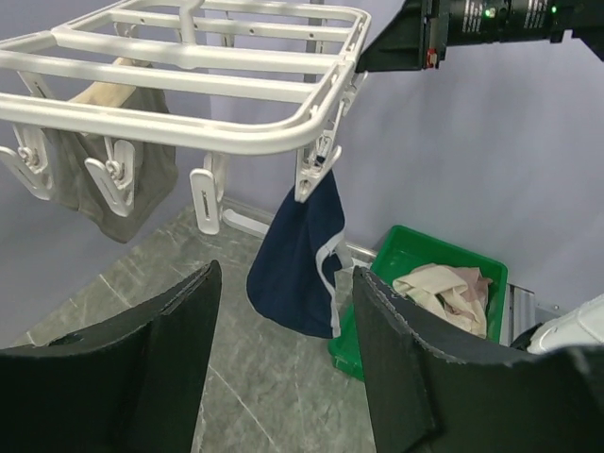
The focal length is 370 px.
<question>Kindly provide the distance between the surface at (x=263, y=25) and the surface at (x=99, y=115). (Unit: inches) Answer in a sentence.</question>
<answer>From the surface at (x=263, y=25) to the surface at (x=99, y=115) it is 10.6 in.</answer>
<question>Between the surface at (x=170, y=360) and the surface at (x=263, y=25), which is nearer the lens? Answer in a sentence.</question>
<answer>Between the surface at (x=170, y=360) and the surface at (x=263, y=25), the nearer to the camera turns out to be the surface at (x=170, y=360).</answer>
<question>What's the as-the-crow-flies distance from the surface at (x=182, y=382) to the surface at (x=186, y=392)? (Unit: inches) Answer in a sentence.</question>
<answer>distance from the surface at (x=182, y=382) to the surface at (x=186, y=392) is roughly 0.2 in</answer>
